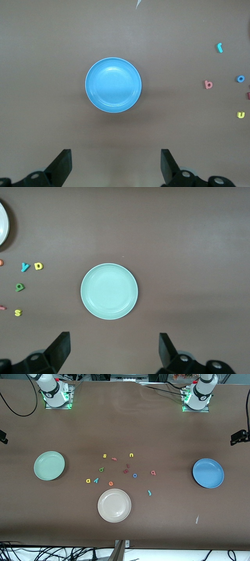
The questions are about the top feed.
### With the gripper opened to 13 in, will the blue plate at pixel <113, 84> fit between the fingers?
yes

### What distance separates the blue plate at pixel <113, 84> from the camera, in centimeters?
~54.5 cm

